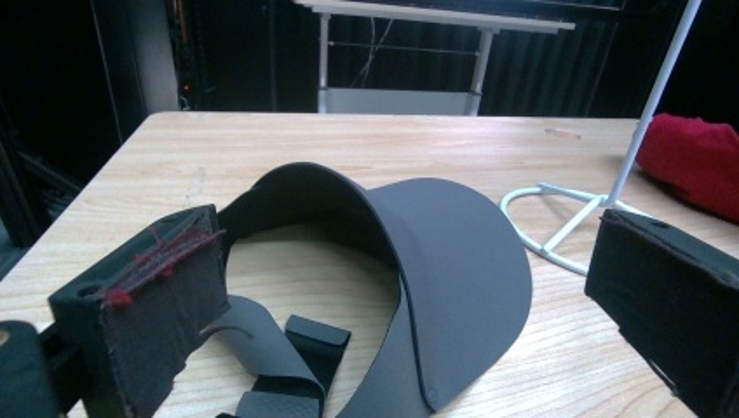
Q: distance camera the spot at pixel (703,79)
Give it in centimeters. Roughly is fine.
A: 127
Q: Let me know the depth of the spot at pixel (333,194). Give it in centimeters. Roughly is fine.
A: 24
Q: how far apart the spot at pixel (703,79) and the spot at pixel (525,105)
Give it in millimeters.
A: 1160
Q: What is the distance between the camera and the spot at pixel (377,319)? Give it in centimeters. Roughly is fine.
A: 20
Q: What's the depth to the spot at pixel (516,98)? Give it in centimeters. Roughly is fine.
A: 237
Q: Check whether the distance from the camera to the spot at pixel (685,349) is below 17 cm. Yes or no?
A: yes
